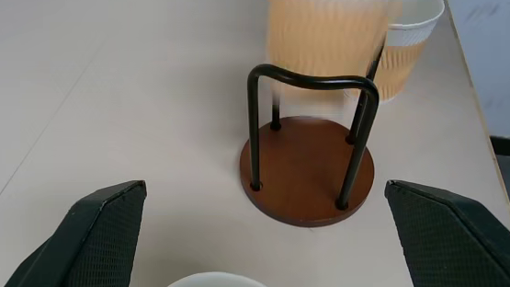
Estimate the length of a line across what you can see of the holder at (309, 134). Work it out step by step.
Actual size ≈ 7.0 cm
Edge pixels: (249, 130), (367, 138)
Size in the image = √((367 - 249)² + (138 - 130)²) = 118 px
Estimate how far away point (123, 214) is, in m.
0.087
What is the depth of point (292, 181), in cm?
27.7
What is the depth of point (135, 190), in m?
0.096
